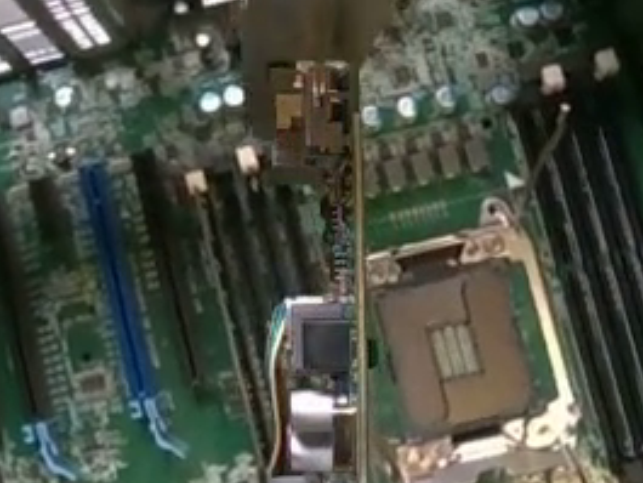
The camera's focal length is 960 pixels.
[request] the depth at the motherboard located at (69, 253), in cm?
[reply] 36.9 cm from the camera.
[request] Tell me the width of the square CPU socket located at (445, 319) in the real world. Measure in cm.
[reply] Somewhere near 4.8 cm.
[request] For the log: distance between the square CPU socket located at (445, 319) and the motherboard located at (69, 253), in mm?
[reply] 145 mm
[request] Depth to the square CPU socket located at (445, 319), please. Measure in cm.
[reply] The square CPU socket located at (445, 319) sits about 35.4 cm away.
